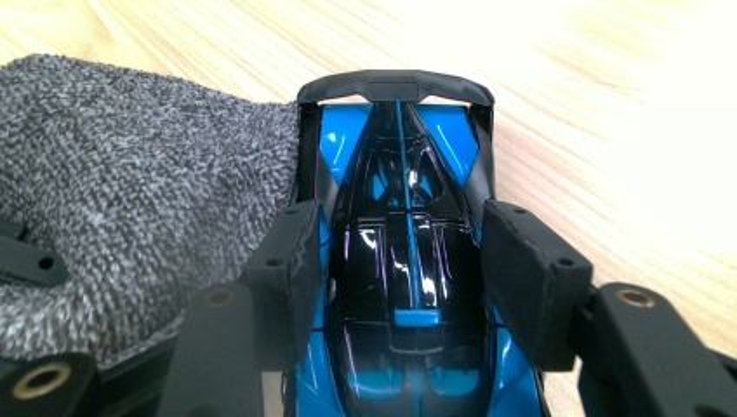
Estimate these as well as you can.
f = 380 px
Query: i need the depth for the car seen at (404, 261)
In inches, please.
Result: About 3 in.
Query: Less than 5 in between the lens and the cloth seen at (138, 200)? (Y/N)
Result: Y.
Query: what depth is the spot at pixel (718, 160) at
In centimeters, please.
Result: About 16 cm.
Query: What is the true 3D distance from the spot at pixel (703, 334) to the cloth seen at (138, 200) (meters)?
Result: About 0.18 m.
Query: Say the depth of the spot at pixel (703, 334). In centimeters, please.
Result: About 12 cm.
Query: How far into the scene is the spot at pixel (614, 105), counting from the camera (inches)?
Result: About 7 in.
